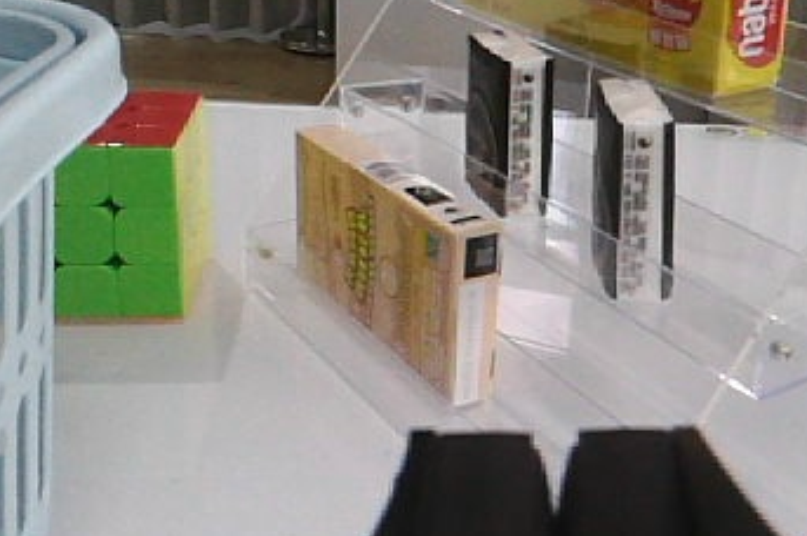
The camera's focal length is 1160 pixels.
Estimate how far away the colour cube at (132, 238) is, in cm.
59.3
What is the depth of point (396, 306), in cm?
52.5
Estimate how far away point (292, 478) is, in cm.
45.8
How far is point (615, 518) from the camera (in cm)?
10.0
